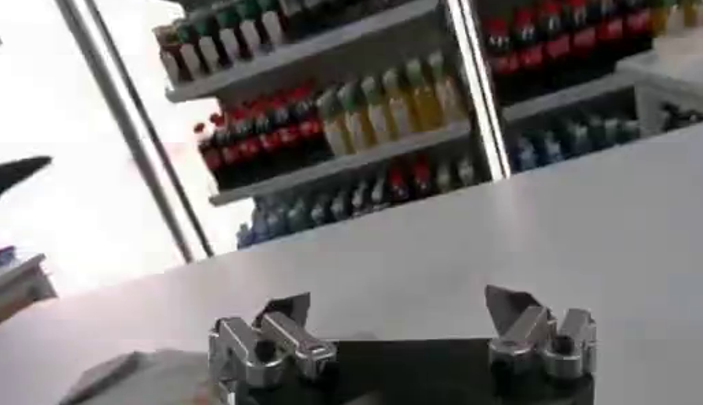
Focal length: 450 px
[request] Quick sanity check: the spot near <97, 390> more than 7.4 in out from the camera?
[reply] yep
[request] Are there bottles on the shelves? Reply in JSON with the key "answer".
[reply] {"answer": "yes"}
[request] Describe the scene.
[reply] A tilted view from a gripper looks across a plain white surface, with the gripper's metal and black jaws at the bottom. Behind it are shelves stocked with rows of drinks, including dark ones with red caps and yellow ones. A very bright area fills the left side, and something grey lies at the lower left.
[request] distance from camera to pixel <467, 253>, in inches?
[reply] 17.7
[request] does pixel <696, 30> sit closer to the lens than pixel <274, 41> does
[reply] yep
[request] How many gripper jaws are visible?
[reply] Two jaws
